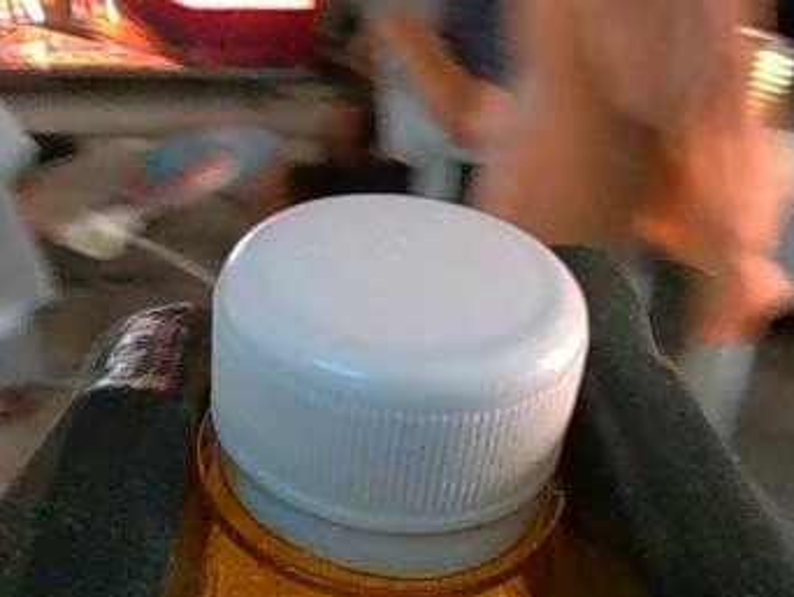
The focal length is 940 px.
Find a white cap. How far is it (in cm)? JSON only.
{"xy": [400, 337], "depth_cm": 6.4}
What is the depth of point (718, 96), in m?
0.86
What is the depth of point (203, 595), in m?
0.07
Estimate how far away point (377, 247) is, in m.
0.07
